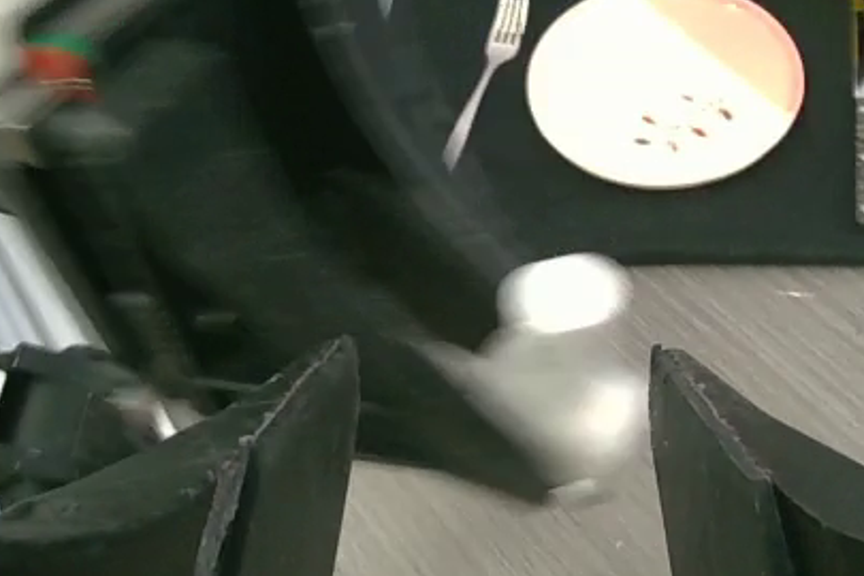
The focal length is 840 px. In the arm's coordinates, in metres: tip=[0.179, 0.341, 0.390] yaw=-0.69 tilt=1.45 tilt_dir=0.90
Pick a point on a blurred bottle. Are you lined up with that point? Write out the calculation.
Blurred bottle: pixel (570, 361)
Going straight down, the gripper lands at: (518, 410)
Offset right in the image ≈ 0.011 m
Offset up in the image ≈ 0.005 m
Image right, in the arm's axes = (cos(yaw), sin(yaw)) = (cos(-0.69), sin(-0.69)) = (0.771, -0.637)
Image up, in the arm's axes = (-sin(yaw), cos(yaw)) = (0.637, 0.771)
Move = offset right × image right + offset up × image up = 0.011 × (0.771, -0.637) + 0.005 × (0.637, 0.771) = (0.012, -0.003) m
New position = tip + move = (0.179, 0.341) + (0.012, -0.003) = (0.191, 0.338) m
Distance to move = √(0.012² + (-0.003)²) = 0.012 m
Lined up (within 0.02 m)? 0.012 < 0.02, so yes
